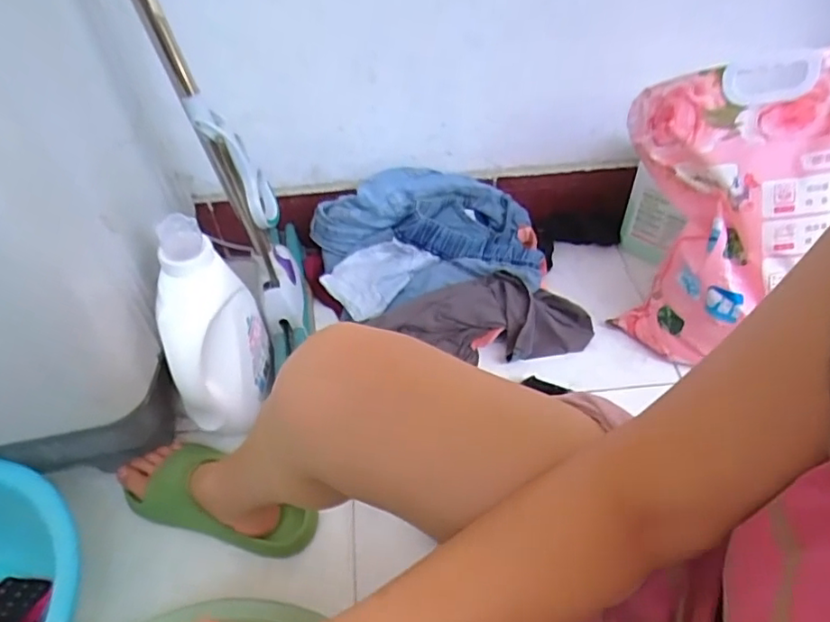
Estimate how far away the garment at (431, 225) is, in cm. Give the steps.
Edge pixels: (322, 254), (531, 219)
Actual size: about 35.1 cm
Size in the image = sqrt((531 - 322)^2 + (254 - 219)^2) = 212 px
Focal length: about 590 px
Depth = focal length * actual size / size in the image = 590 * 35.1 / 212 = 97.7 cm
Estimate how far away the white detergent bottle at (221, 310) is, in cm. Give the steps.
Edge pixels: (177, 213), (242, 433)
Actual size: about 28.7 cm
Size in the image = sqrt((242 - 177)^2 + (433 - 213)^2) = 229 px
Depth = focal length * actual size / size in the image = 590 * 28.7 / 229 = 73.9 cm
